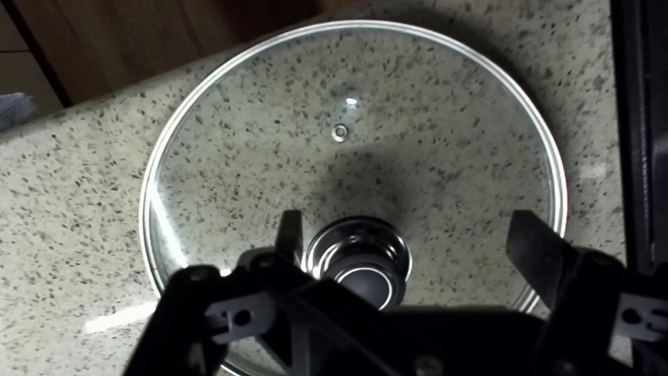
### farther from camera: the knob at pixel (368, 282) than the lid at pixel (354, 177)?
Nope

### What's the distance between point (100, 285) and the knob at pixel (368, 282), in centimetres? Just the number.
18.9

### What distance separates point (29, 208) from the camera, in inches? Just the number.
9.4

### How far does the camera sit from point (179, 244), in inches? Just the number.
9.9

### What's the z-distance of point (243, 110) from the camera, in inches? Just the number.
8.7

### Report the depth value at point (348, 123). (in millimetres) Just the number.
225

